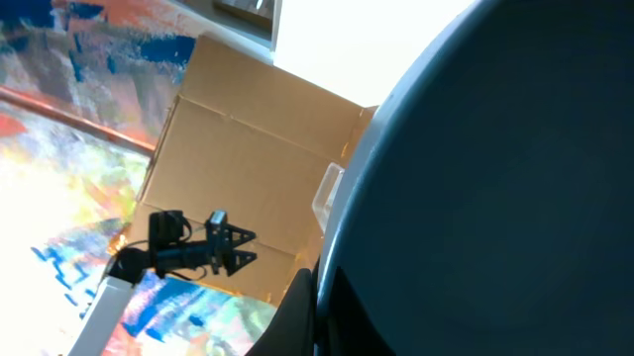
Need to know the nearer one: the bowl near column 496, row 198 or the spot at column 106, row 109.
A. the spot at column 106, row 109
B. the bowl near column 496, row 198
B
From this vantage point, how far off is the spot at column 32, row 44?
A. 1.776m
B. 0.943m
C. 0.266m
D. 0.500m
B
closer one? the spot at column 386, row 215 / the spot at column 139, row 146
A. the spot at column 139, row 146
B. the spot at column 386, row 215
B
